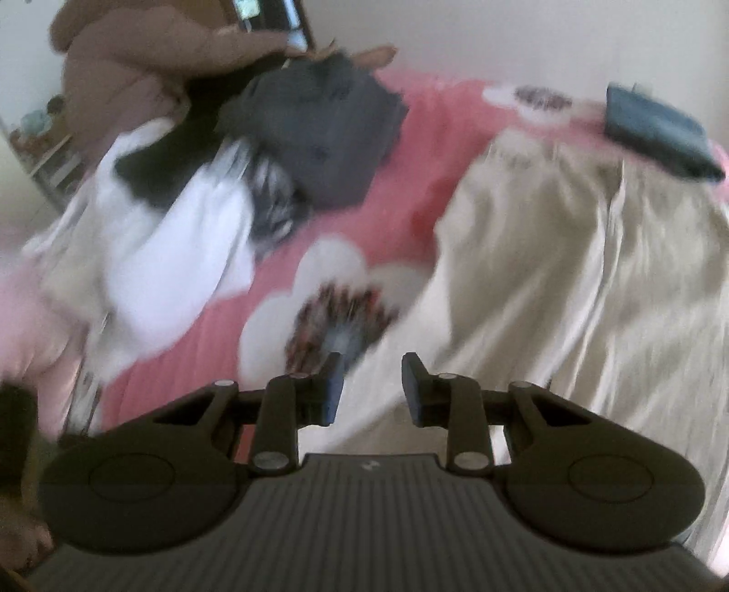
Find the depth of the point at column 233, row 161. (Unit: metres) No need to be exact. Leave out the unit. 0.39
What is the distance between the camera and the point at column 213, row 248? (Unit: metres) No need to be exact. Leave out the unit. 0.38
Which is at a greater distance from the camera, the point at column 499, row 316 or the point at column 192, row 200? point at column 192, row 200
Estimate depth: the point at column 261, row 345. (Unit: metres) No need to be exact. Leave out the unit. 0.35
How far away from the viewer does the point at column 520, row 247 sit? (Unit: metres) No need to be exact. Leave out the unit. 0.35
